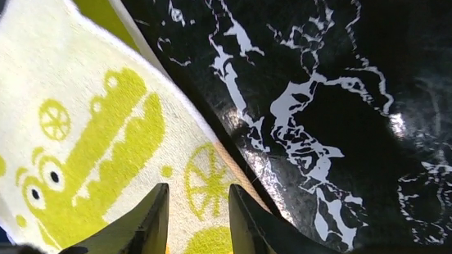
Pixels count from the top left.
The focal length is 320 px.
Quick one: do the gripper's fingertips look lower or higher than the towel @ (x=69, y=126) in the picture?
The gripper's fingertips are lower in the picture.
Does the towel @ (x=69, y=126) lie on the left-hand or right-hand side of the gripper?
Left for the towel @ (x=69, y=126).
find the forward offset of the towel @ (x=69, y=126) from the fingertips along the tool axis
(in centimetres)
7.5cm.
